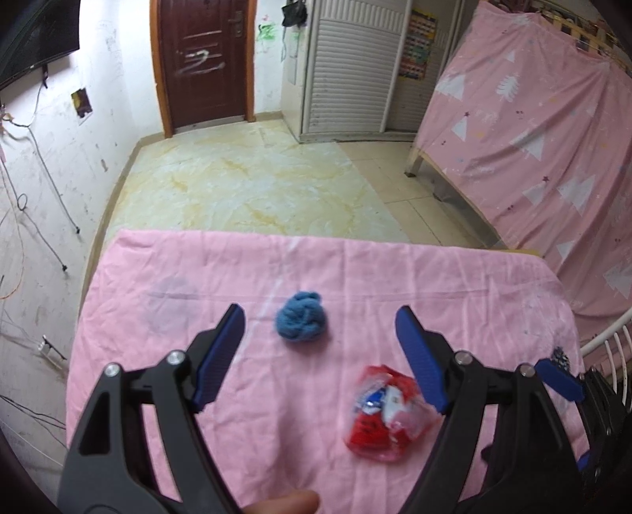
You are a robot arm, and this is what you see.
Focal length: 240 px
<question>Please work out how wide the blue knotted yarn ball is.
a) 6 cm b) 3 cm</question>
<answer>b)</answer>
<question>What's the camera depth reading for the blue knotted yarn ball?
a) 15 cm b) 90 cm c) 50 cm d) 28 cm</question>
<answer>a)</answer>
